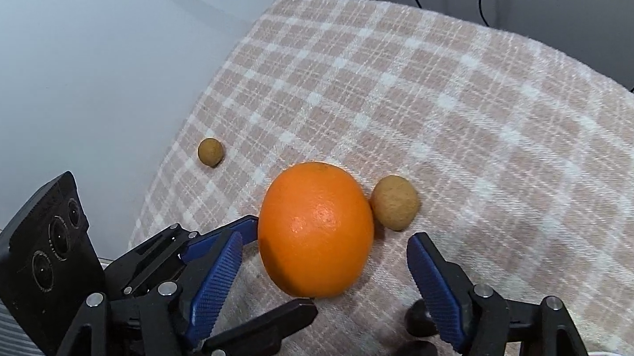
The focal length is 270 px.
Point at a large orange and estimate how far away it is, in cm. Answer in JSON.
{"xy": [315, 230], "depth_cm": 12.3}
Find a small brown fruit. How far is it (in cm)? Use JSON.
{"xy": [210, 152], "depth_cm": 23.8}
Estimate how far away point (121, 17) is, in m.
0.196
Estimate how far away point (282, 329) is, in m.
0.103
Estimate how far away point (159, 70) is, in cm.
26.0
